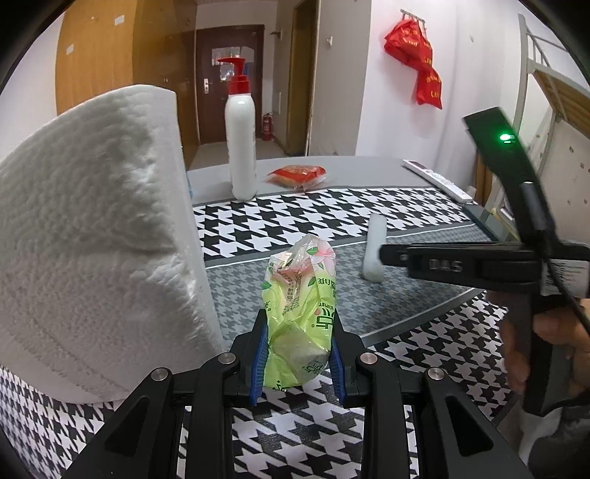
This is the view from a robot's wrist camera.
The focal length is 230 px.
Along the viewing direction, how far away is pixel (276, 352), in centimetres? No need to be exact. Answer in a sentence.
The depth of pixel (276, 352) is 10 cm.
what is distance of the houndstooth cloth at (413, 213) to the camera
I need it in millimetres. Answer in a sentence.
From the viewpoint of this photo, the houndstooth cloth at (413, 213) is 308 mm away.
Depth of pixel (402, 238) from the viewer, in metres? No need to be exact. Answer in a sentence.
The range from the camera to pixel (402, 238) is 0.26 m.
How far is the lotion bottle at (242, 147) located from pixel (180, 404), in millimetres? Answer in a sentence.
The straight-line distance between the lotion bottle at (242, 147) and pixel (180, 404) is 269 mm.
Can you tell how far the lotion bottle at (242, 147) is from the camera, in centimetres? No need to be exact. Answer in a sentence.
The range from the camera to the lotion bottle at (242, 147) is 25 cm.
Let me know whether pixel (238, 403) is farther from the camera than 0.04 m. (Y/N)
Y.
